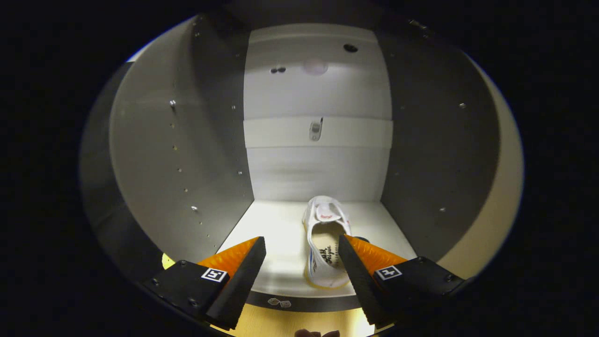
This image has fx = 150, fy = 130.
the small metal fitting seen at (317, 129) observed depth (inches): 12
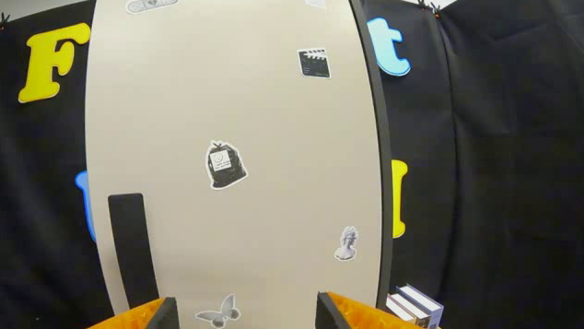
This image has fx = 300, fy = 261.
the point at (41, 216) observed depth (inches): 25
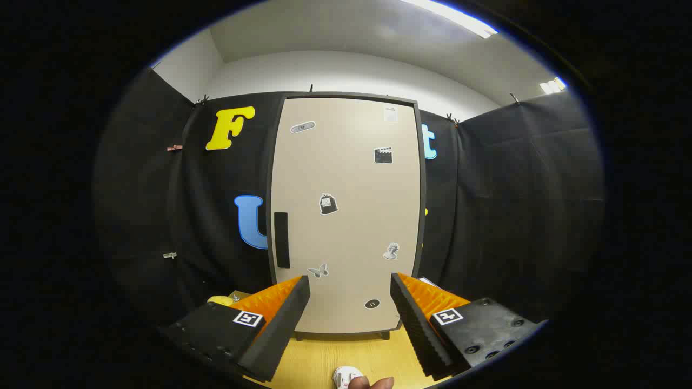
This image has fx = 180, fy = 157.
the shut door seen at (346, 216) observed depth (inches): 15
